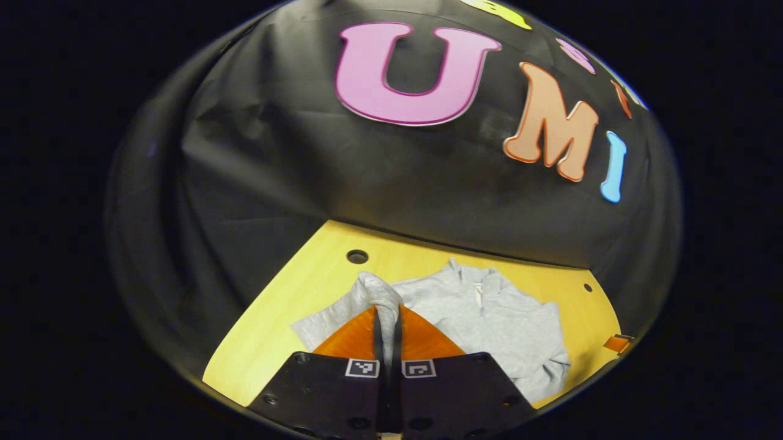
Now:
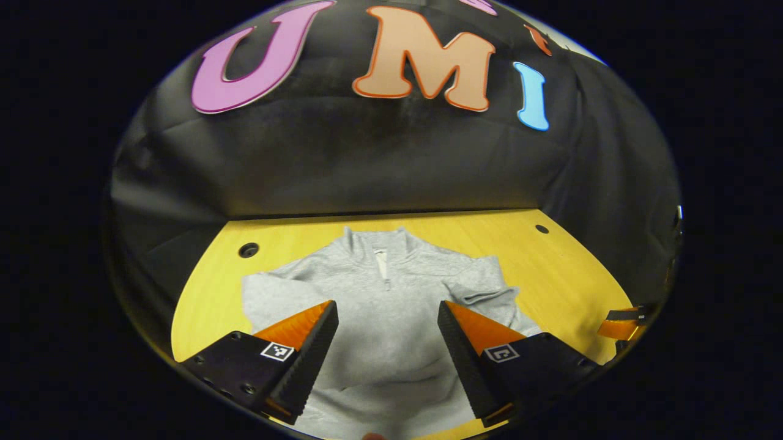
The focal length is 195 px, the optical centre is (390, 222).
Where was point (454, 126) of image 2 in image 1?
[555, 191]
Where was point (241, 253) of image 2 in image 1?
[348, 257]
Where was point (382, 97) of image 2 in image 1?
[519, 160]
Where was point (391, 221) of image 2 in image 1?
[484, 259]
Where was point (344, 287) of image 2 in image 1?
[451, 308]
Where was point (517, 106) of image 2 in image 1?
[602, 178]
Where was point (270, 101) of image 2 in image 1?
[426, 130]
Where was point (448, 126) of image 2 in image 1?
[552, 193]
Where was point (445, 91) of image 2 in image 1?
[559, 161]
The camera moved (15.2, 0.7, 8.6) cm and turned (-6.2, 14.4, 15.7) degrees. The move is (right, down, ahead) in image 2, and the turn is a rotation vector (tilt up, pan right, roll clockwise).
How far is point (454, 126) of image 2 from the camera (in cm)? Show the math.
Match in image 1: (555, 191)
Lens distortion: too large to triangulate
Estimated depth ≈ 37.5 cm
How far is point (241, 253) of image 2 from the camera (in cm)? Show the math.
Match in image 1: (348, 257)
Lens distortion: too large to triangulate
Estimated depth ≈ 34.5 cm
